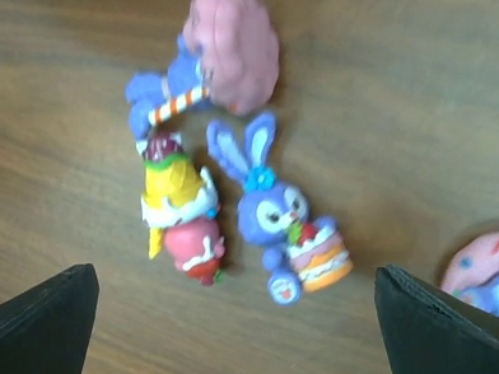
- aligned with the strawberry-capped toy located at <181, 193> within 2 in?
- no
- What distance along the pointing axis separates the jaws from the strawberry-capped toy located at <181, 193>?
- about 8.3 cm
